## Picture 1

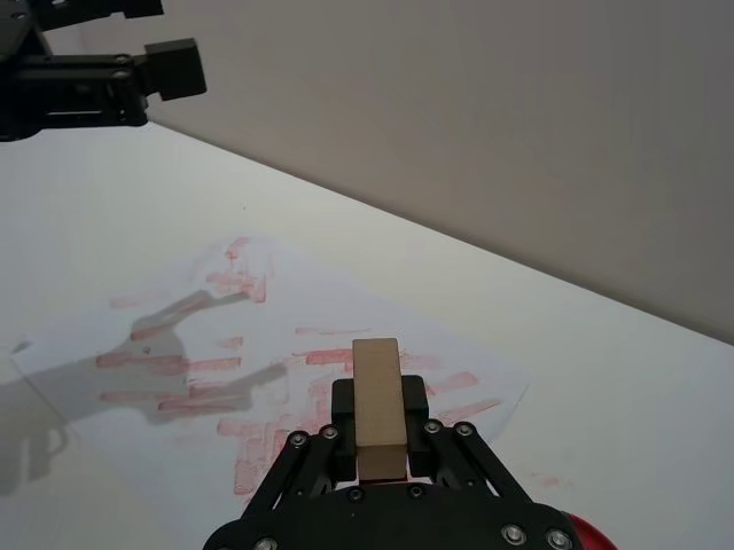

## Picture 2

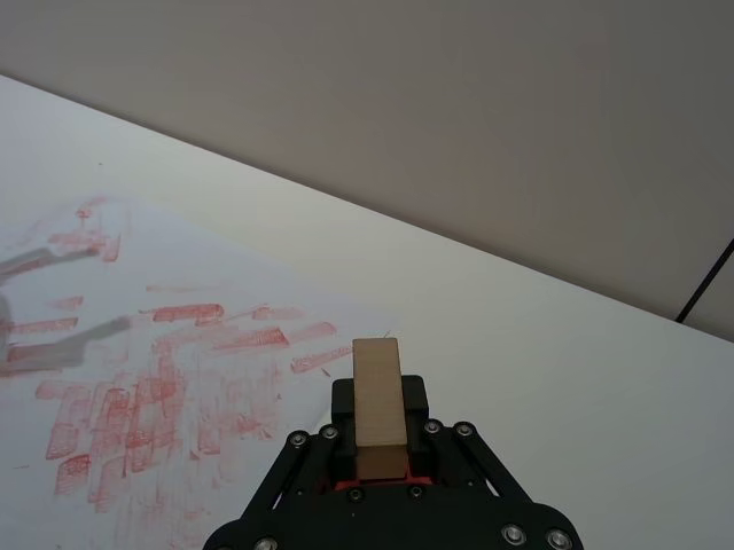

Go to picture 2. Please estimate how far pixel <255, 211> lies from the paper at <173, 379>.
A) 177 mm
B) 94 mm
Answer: A) 177 mm
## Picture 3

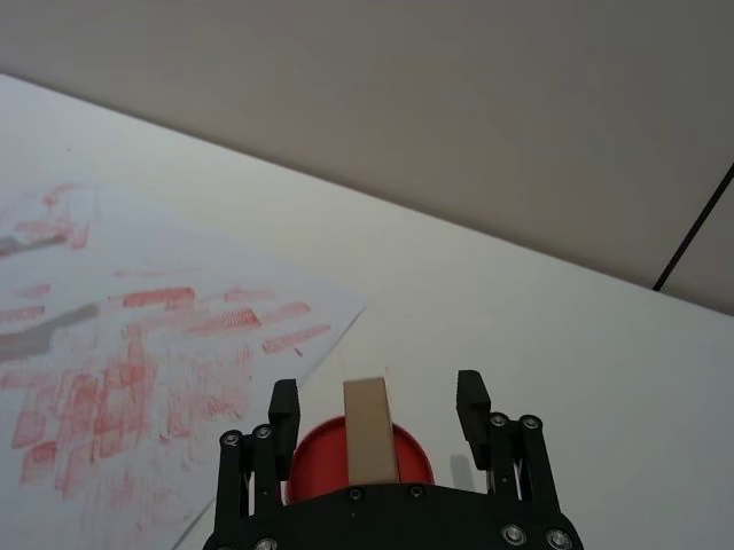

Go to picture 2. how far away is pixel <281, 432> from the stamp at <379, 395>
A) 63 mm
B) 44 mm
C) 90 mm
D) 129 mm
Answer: C) 90 mm
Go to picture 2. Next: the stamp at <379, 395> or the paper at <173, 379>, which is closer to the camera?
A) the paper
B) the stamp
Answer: B) the stamp
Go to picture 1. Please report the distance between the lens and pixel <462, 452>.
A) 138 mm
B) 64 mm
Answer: A) 138 mm
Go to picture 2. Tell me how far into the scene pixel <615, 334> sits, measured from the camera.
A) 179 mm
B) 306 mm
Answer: B) 306 mm
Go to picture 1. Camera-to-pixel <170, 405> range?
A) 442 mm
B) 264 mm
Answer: B) 264 mm
